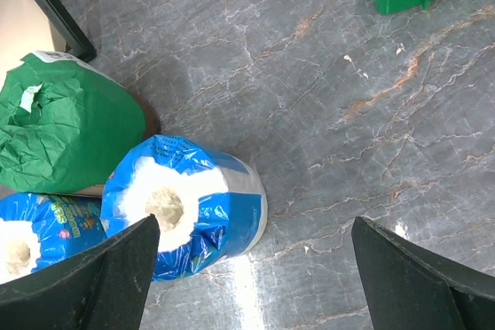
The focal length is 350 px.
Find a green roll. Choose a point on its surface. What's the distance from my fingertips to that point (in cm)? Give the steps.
Where the fingertips would meet: pixel (254, 224), depth ≈ 14.9 cm
Green roll: pixel (64, 122), depth ≈ 27.5 cm
Forward = object depth − fingertip depth = 27.5 − 14.9 = 12.6 cm
Right of the fingertips ≈ -15.4 cm
Down from the fingertips ≈ -6.3 cm
Straight-line distance = √(forward² + right² + down²) = √(12.6² + (-15.4)² + (-6.3)²) = 20.9 cm
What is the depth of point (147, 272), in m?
0.135
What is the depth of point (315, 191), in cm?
33.2
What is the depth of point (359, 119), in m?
0.325
